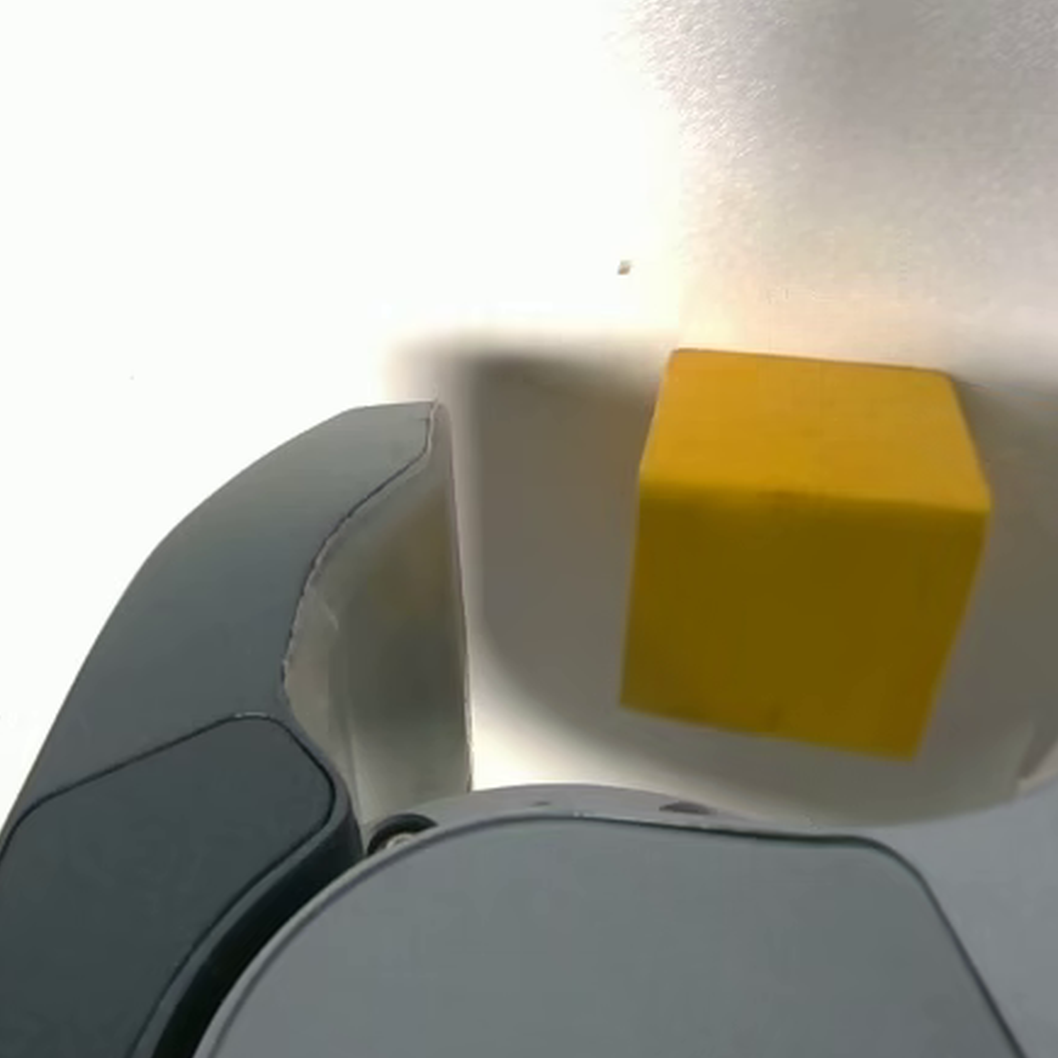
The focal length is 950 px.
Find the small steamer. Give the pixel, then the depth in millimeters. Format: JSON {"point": null, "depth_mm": null}
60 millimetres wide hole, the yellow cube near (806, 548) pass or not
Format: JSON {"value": true}
